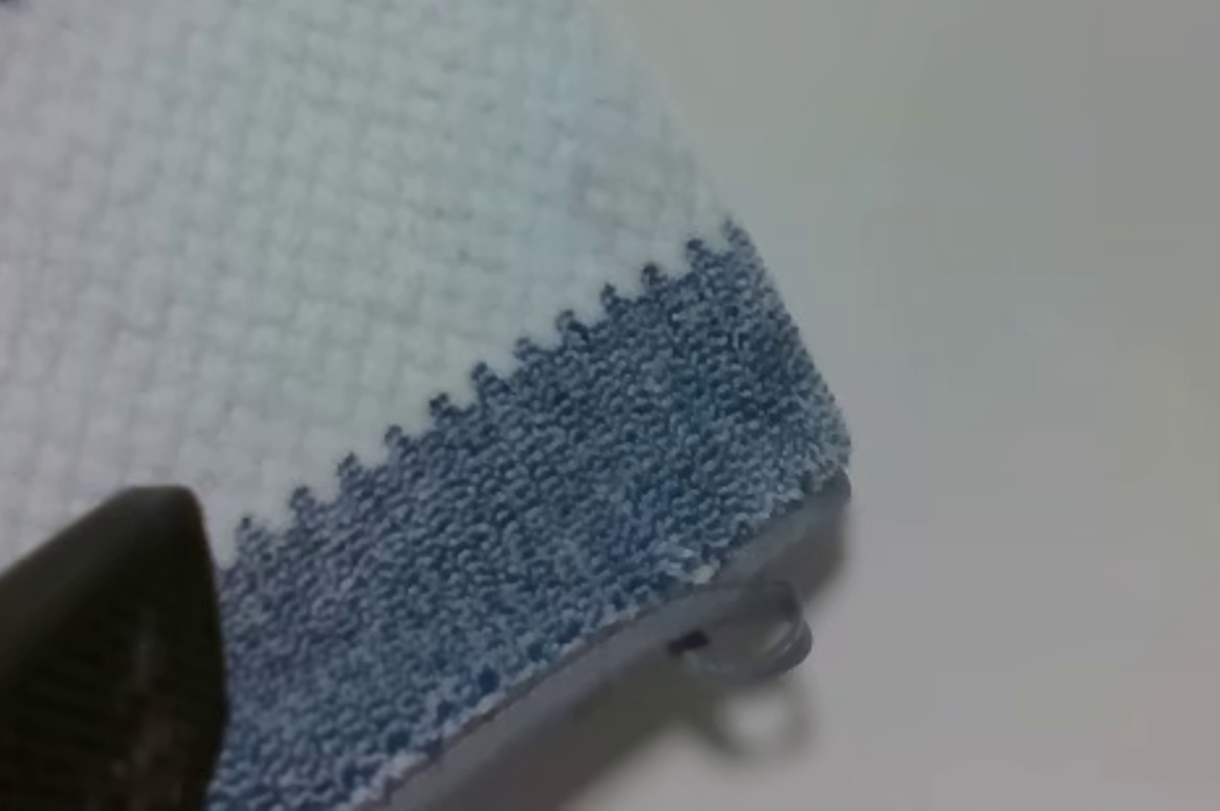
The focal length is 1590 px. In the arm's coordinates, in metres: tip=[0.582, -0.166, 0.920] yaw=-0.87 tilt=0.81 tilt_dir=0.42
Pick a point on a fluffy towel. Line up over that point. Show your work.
Fluffy towel: at (320, 234)
Spot straight below the gripper: (489, 700)
Gap right in the image ≈ -0.032 m
Gap up in the image ≈ 0.070 m
Image right, in the arm's axes = (cos(yaw), sin(yaw)) = (cos(-0.87), sin(-0.87)) = (0.645, -0.764)
Image up, in the arm's axes = (-sin(yaw), cos(yaw)) = (0.764, 0.645)
Move = gap right · image right + gap up · image up = -0.032 · (0.645, -0.764) + 0.070 · (0.764, 0.645) = (0.033, 0.070) m
New position = tip + move = (0.582, -0.166) + (0.033, 0.070) = (0.615, -0.096) m
Length of the move = √(0.033² + 0.070²) = 0.077 m
Lined up before the move (within 0.02 m)? 0.077 ≥ 0.02, so no
